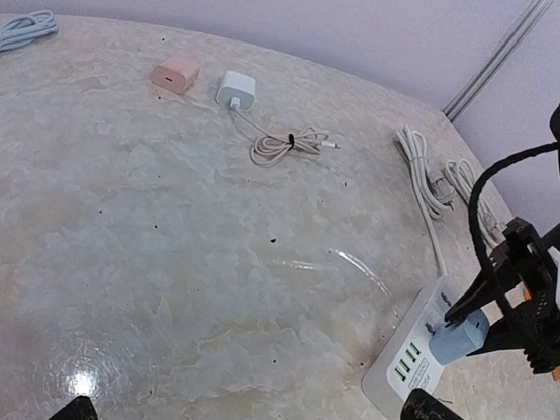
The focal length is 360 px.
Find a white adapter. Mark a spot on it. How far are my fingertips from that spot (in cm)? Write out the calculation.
Where the fingertips would meet: at (249, 416), depth ≈ 9.4 cm
White adapter: at (238, 86), depth ≈ 38.5 cm
Ahead = object depth − fingertip depth = 38.5 − 9.4 = 29.1 cm
Right of the fingertips ≈ -0.9 cm
Down from the fingertips ≈ -22.6 cm
Straight-line distance = √(ahead² + right² + down²) = √(29.1² + (-0.9)² + (-22.6)²) = 36.9 cm
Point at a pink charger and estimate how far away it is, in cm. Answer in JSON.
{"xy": [177, 72], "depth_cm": 36.0}
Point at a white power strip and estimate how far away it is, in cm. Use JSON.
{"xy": [406, 365], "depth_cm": 25.2}
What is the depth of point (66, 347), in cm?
19.8
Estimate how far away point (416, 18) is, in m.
0.55
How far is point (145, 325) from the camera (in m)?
0.23
